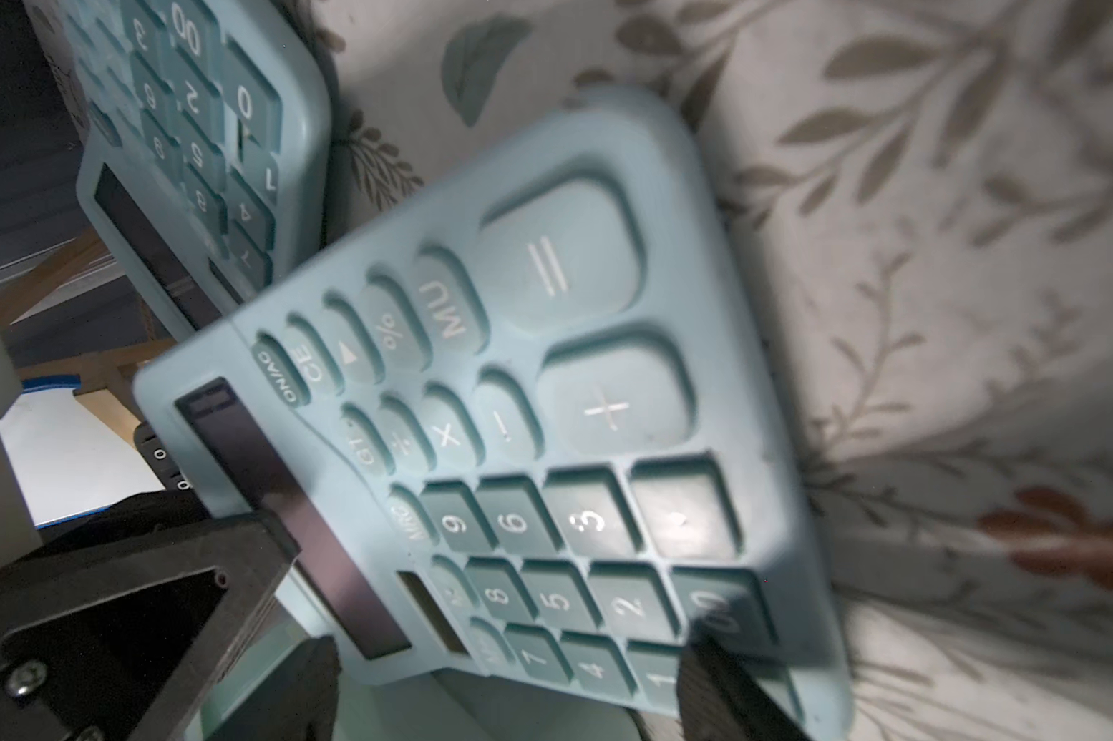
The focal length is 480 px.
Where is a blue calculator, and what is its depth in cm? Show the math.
Pixel: (560, 444)
Opposite edges: (381, 217), (676, 707)
Apparent span = √((676 − 381)² + (707 − 217)²) = 572 px
Physical span ≈ 10.7 cm
Depth = focal length × physical span ÷ apparent span = 480 × 10.7 ÷ 572 = 9.0 cm
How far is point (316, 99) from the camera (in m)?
0.10
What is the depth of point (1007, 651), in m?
0.07
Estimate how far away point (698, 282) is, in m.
0.06
